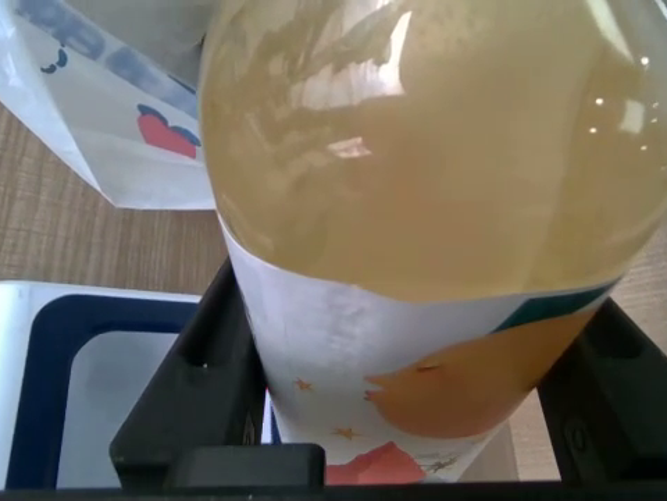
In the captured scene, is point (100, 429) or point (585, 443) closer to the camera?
point (585, 443)

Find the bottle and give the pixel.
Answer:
[464, 195]

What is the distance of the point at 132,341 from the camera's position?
0.635 feet

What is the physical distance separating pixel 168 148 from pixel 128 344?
0.084m

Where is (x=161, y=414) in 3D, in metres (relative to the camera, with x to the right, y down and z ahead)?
(-0.028, 0.026, 0.074)

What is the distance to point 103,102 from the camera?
0.178 metres

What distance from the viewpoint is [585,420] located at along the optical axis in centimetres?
7.8

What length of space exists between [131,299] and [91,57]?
102mm

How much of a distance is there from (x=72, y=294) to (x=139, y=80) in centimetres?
9.7

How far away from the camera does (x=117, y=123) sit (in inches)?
7.01

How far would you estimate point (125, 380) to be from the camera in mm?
186

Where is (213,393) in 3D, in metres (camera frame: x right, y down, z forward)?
(-0.020, 0.024, 0.077)

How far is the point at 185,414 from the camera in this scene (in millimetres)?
74

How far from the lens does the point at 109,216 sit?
220 mm

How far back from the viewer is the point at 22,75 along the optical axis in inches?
5.00

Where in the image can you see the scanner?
[60,376]

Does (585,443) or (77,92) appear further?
(77,92)

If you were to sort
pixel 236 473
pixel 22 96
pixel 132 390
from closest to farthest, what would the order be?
pixel 236 473
pixel 22 96
pixel 132 390

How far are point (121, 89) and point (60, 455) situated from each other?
142mm
